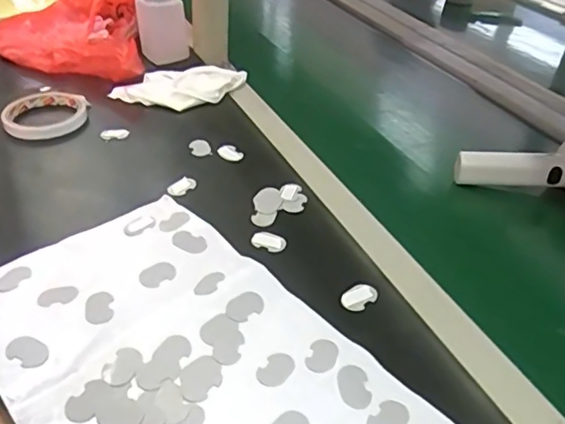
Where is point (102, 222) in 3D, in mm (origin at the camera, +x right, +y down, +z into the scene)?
(-160, 9, 505)

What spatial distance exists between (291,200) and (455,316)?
18.6 centimetres

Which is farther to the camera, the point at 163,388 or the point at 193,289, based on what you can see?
the point at 193,289

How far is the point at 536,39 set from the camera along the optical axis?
43.44 inches

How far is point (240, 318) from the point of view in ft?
1.36

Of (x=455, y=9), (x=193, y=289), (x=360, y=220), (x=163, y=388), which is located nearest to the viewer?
(x=163, y=388)

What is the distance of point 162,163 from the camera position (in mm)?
593

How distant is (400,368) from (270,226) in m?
0.18

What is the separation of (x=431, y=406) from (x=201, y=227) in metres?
0.24

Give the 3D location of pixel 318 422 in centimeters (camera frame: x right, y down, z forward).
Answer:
(2.2, 12.8, 34.9)

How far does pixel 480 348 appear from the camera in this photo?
39.0 cm

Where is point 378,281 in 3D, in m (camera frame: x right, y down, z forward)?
(0.075, 0.054, 0.446)

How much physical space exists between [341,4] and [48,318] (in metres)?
0.85

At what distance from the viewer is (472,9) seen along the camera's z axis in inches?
44.10

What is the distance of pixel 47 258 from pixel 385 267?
275mm

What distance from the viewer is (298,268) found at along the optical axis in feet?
1.51

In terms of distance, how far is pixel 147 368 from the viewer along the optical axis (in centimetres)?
37.8

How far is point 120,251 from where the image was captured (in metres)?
0.47

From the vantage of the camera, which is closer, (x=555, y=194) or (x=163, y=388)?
(x=163, y=388)

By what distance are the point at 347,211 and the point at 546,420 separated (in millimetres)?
234

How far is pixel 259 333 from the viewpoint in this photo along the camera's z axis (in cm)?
40.4

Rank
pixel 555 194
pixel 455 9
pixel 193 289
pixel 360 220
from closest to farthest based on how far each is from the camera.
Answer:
1. pixel 193 289
2. pixel 360 220
3. pixel 555 194
4. pixel 455 9

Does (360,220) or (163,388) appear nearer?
(163,388)
